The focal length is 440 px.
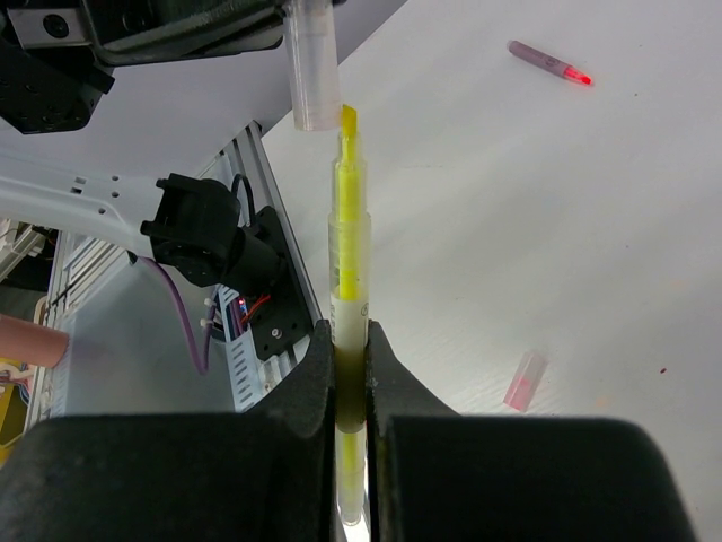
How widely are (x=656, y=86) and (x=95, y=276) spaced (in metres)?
0.87

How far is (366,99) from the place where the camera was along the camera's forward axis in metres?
0.55

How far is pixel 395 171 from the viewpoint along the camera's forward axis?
0.47 meters

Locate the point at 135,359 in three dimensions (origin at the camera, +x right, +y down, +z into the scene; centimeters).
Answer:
(-30.9, 12.2, 60.7)

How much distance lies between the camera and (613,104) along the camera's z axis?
35.1cm

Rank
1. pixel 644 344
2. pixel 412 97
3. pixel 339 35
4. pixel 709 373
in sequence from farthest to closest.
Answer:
pixel 339 35
pixel 412 97
pixel 644 344
pixel 709 373

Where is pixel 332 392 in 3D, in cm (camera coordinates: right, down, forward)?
(-0.6, 2.5, 9.2)

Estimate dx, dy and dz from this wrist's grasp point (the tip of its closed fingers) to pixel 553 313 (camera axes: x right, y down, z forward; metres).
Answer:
(0.140, 0.009, 0.163)

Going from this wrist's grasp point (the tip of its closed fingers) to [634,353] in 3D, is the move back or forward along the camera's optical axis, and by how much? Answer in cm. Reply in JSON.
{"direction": "forward", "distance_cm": 12.4}

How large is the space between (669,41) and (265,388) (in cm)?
46.0

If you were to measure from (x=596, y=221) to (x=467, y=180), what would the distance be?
12.1 centimetres

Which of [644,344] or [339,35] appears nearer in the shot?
[644,344]

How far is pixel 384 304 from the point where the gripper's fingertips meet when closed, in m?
0.25

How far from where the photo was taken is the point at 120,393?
0.60 metres

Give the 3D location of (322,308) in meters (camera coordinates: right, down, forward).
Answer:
(-0.037, 0.037, 0.445)

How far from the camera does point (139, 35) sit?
0.11 meters

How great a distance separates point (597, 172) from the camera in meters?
0.34

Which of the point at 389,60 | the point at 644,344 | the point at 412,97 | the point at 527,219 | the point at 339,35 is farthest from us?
the point at 339,35

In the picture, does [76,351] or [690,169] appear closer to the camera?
[690,169]

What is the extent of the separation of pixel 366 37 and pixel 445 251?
0.42 metres

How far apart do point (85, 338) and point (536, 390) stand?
71.9 centimetres

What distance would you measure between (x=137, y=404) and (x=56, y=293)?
18.93 inches

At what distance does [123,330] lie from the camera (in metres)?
0.66

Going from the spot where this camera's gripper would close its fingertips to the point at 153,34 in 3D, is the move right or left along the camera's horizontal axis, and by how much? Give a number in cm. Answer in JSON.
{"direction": "left", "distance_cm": 4.9}

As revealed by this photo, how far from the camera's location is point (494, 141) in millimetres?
404

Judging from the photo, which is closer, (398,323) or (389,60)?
(398,323)

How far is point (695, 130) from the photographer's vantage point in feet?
1.00
